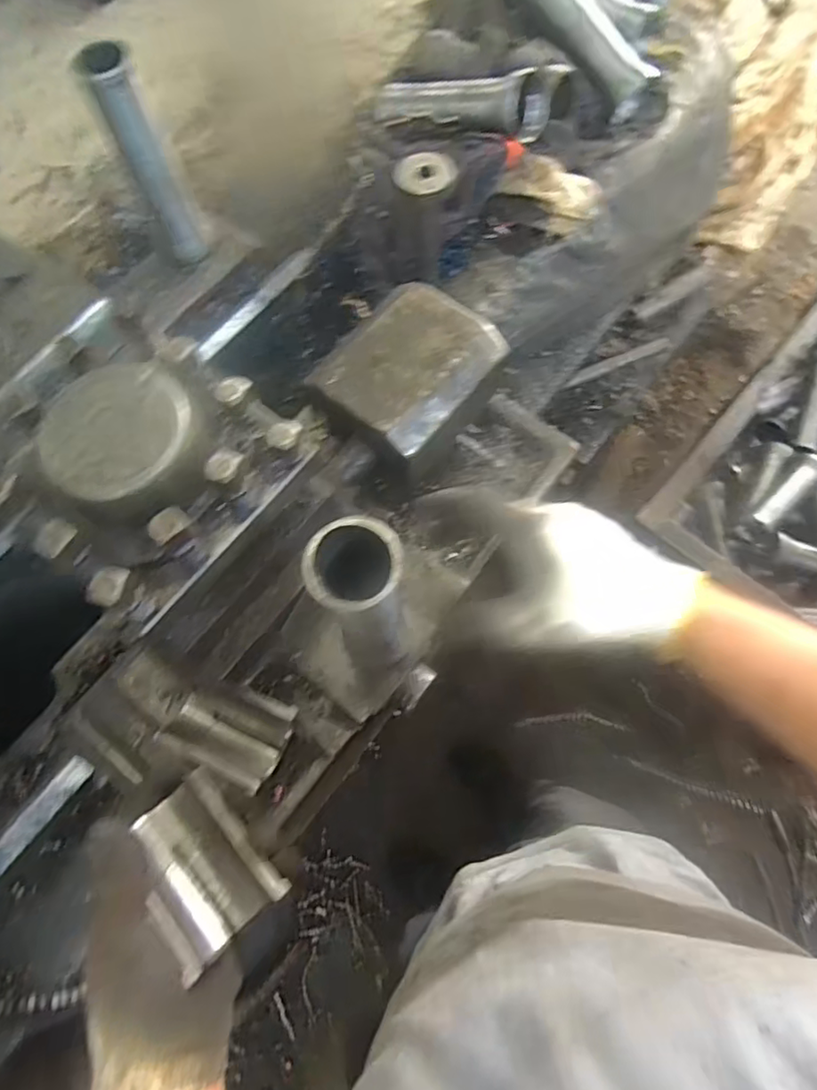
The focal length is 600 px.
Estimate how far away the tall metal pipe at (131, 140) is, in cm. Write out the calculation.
Edges: (92, 43), (198, 263)
Physical span ≈ 23.2 cm
Apparent span = √((198 - 92)² + (263 - 43)²) = 244 px
Depth = focal length · physical span / apparent span = 600 · 23.2 / 244 = 57.0 cm
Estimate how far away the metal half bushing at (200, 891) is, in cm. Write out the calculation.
Edges: (143, 814), (236, 938)
Physical span ≈ 9.0 cm
Apparent span = √((236 - 143)² + (938 - 814)²) = 155 px
Depth = focal length · physical span / apparent span = 600 · 9.0 / 155 = 34.8 cm
